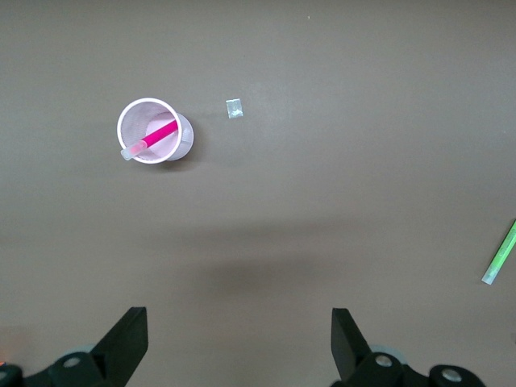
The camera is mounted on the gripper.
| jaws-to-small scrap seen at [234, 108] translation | 34 mm to the left, 178 mm up, 372 mm forward |
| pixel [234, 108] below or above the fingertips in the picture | above |
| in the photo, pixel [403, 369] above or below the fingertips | below |
